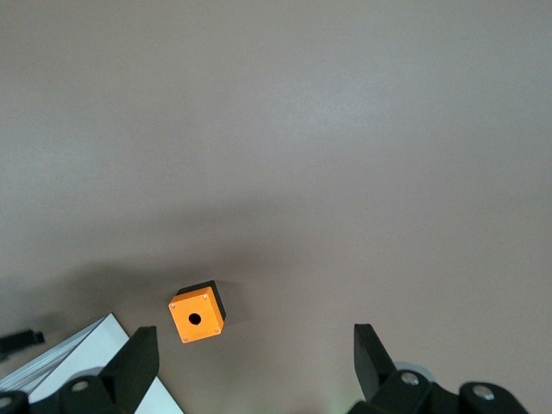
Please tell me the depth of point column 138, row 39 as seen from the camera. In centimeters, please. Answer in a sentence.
Along the camera's viewing axis, point column 138, row 39 is 55 centimetres out.

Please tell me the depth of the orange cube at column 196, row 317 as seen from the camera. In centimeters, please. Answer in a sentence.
In this image, the depth of the orange cube at column 196, row 317 is roughly 58 centimetres.

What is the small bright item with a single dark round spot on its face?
It is an orange block with black on its sides.

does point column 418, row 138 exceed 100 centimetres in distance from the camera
No.

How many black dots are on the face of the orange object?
Just one.

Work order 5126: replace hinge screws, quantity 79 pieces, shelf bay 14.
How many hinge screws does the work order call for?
The work order calls for 79 pieces.

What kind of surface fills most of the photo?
A plain, smooth greyish-beige surface.

